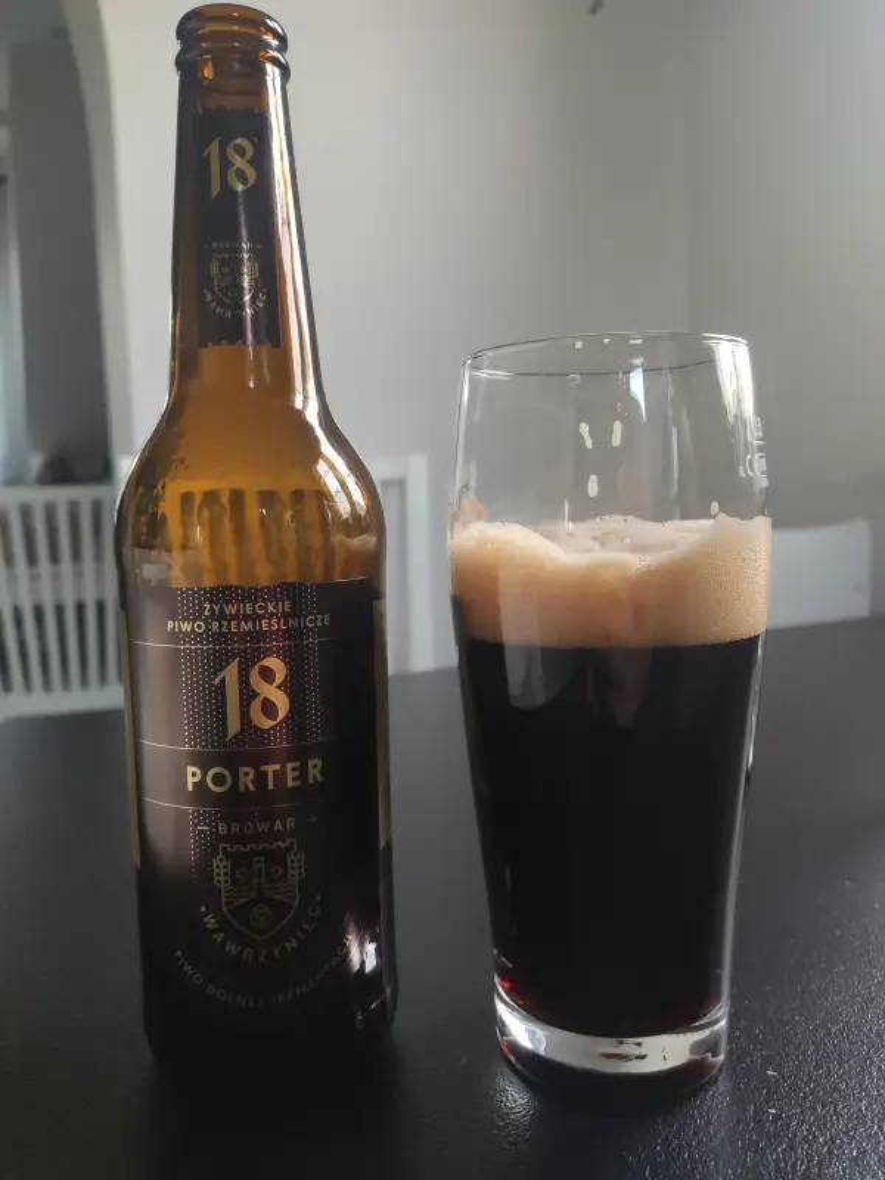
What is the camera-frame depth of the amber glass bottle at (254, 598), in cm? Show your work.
Opposite edges: (227, 6), (267, 1057)
True span across the line of sight: about 27.3 cm
Span in the image = sqrt((267 - 227)^2 + (1057 - 6)^2) = 1052 px
Focal length: about 890 px
Distance from the camera = focal length * true span / span in the image = 890 * 27.3 / 1052 = 23.1 cm
